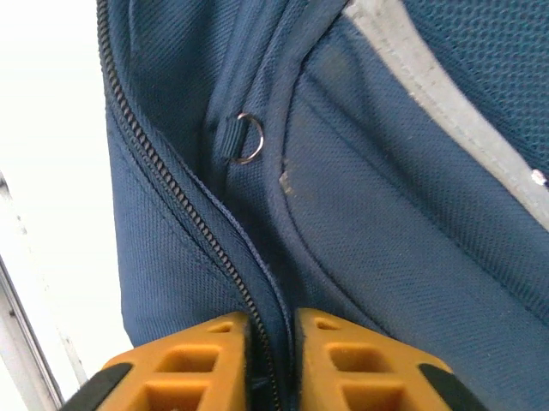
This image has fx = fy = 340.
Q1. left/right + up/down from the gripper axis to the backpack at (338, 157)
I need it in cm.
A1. Right by 1.5 cm; up by 4.6 cm.

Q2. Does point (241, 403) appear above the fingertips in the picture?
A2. No.

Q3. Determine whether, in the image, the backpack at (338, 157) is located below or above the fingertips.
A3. Above.

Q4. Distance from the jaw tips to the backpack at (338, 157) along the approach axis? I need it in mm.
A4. Approx. 14 mm.

